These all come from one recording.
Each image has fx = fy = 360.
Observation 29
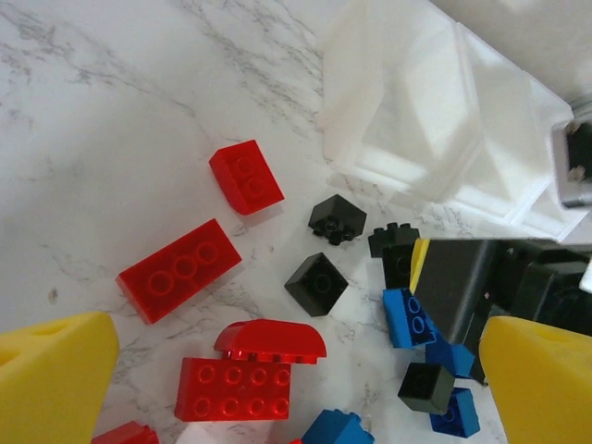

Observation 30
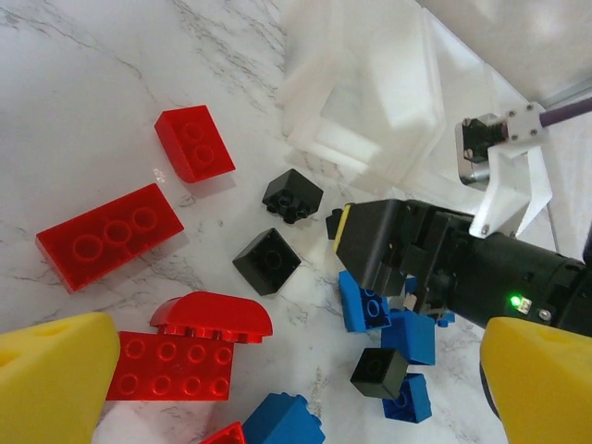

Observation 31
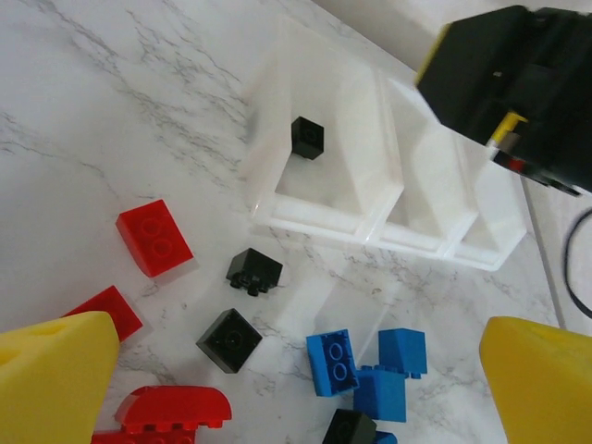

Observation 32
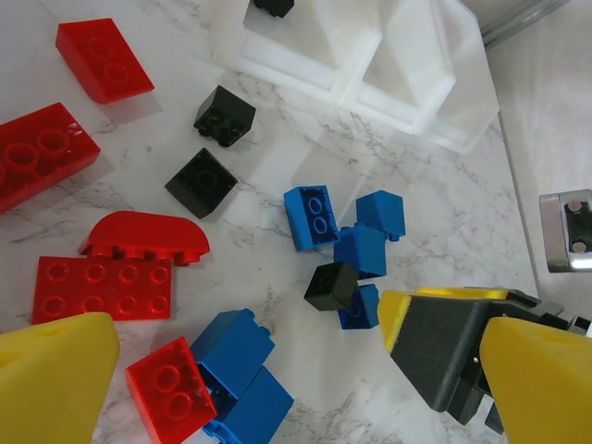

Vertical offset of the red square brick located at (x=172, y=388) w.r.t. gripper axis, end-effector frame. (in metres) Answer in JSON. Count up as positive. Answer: {"up_m": -0.097}
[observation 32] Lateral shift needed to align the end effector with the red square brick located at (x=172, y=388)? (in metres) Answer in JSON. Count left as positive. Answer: {"left_m": 0.066}
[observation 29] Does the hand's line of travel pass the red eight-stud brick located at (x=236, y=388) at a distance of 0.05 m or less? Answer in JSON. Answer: {"result": false}
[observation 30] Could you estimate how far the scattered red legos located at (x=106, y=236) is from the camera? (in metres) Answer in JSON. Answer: {"result_m": 0.184}
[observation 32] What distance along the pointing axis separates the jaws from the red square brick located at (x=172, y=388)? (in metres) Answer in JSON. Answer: {"result_m": 0.051}
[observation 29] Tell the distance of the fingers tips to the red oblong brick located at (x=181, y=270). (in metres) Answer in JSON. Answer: {"result_m": 0.130}
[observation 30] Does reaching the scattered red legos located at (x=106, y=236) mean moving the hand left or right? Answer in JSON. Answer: {"result": "left"}
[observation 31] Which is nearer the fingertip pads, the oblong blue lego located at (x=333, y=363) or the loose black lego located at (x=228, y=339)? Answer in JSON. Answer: {"result": "loose black lego"}
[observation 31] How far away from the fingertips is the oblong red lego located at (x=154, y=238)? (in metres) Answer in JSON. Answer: {"result_m": 0.181}
